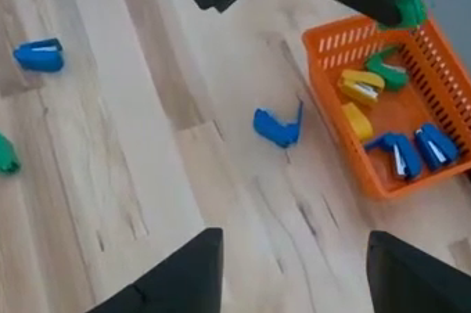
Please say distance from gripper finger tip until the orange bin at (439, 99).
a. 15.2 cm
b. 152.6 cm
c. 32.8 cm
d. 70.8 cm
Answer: c
